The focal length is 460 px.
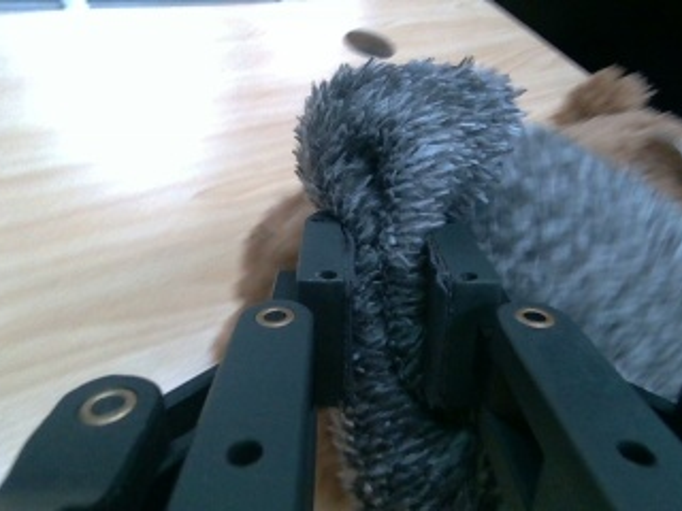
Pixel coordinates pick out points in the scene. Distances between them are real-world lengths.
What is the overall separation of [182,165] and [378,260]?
8.59 inches

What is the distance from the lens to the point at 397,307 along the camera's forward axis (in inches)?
3.89

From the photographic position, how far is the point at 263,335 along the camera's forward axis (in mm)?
72

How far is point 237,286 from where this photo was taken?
24.0 centimetres

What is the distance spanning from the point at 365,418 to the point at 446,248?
0.039 metres

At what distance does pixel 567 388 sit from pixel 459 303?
0.086 ft

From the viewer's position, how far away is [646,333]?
10.3 centimetres

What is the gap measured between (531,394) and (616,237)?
7.0 cm

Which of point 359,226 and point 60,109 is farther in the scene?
point 60,109

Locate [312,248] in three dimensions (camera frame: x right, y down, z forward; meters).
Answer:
(-0.006, -0.002, 0.094)

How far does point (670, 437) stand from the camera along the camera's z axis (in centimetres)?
5.1

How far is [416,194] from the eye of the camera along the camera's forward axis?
4.02 inches

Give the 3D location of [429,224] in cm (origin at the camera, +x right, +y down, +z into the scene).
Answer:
(1.9, -0.7, 10.1)

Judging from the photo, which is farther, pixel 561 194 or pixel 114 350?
pixel 114 350

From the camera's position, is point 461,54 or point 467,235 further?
point 461,54

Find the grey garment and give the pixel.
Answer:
(388, 320)

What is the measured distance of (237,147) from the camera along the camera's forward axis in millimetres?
305

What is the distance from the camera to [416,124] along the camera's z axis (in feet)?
0.345
